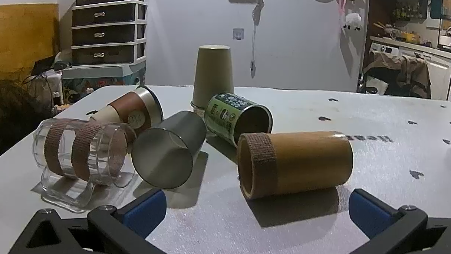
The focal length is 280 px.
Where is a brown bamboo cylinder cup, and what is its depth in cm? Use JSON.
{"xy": [294, 164], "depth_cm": 27.8}
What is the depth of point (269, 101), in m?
0.661
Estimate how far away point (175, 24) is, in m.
1.233
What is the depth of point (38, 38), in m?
0.982
